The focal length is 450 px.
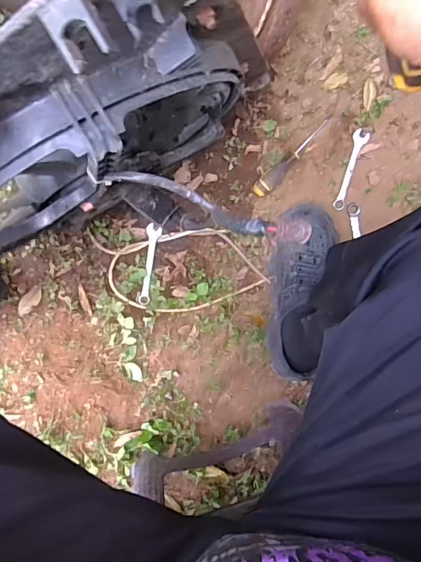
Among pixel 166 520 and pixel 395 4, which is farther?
pixel 166 520

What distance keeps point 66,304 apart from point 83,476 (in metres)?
0.376

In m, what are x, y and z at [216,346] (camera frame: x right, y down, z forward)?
(0.011, 0.119, 0.807)

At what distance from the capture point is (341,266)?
0.633m

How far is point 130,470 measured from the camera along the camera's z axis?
790 mm

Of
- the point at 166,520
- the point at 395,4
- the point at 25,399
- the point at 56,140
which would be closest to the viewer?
the point at 395,4

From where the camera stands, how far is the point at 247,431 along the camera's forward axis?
0.819m

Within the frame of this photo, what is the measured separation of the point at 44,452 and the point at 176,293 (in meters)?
0.367

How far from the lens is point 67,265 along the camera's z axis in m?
0.775

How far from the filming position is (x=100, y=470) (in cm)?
79.5

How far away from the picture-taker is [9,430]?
454mm

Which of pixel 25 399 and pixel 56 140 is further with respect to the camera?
pixel 25 399

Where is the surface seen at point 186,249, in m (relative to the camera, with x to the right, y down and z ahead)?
(-0.043, -0.055, 0.788)

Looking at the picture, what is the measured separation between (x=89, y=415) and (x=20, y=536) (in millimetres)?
442

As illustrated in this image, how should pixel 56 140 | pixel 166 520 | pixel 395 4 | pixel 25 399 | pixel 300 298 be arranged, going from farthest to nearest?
1. pixel 25 399
2. pixel 300 298
3. pixel 166 520
4. pixel 56 140
5. pixel 395 4

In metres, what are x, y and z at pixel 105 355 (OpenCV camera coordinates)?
(-0.186, 0.132, 0.795)

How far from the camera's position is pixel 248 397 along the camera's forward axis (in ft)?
2.689

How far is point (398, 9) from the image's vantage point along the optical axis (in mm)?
255

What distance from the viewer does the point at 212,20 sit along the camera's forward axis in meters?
0.330

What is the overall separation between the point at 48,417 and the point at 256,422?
37.3 cm

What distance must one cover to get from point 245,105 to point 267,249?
25.1 centimetres

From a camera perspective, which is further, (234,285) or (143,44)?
(234,285)

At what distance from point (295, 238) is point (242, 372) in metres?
0.478
